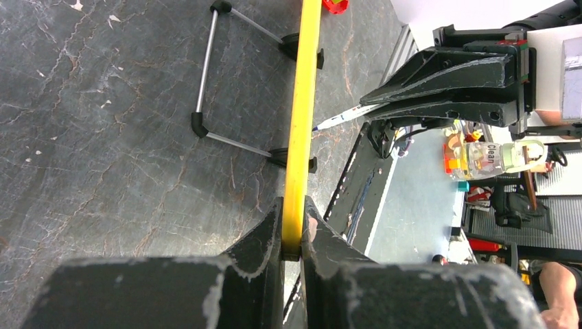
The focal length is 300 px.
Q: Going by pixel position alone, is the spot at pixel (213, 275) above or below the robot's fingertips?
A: In the frame, the spot at pixel (213, 275) is below the robot's fingertips.
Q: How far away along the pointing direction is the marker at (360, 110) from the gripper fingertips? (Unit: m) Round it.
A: 0.15 metres or so.
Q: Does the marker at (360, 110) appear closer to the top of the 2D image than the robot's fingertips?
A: Yes.
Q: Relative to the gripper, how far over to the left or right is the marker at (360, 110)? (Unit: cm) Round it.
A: Roughly 7 centimetres to the right for the marker at (360, 110).
